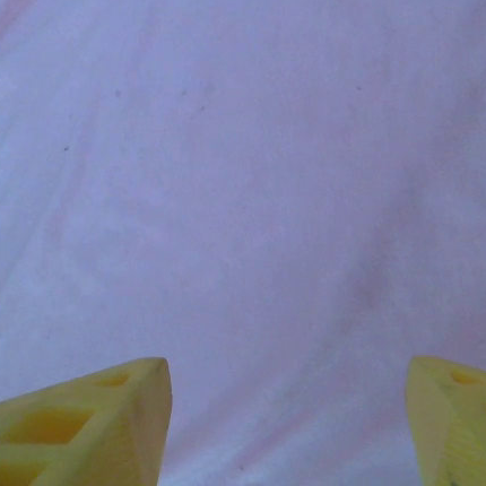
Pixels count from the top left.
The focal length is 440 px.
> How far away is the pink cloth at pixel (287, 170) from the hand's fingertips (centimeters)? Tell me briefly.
I'd put it at 11cm.
